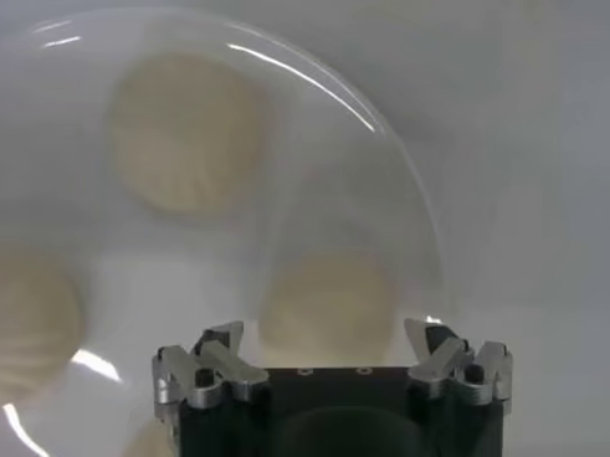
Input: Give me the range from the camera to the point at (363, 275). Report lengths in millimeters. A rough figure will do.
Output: 254
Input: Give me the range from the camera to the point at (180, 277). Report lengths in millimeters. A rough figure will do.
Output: 232
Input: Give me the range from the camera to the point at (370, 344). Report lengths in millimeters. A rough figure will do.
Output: 255
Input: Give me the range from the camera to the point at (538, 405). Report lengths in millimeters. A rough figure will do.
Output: 289
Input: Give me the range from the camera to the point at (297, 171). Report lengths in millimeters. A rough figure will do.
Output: 243
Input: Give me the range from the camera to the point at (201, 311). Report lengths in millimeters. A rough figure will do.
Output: 235
